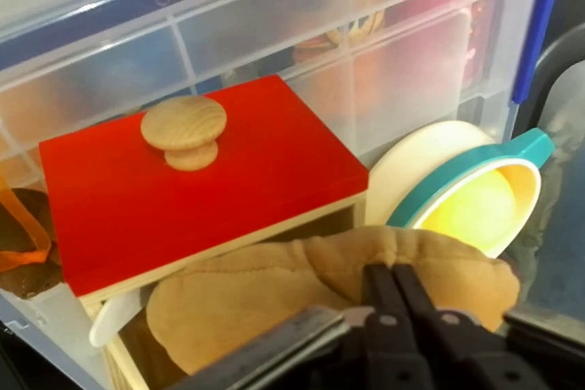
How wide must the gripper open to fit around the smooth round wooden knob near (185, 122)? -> 30 mm
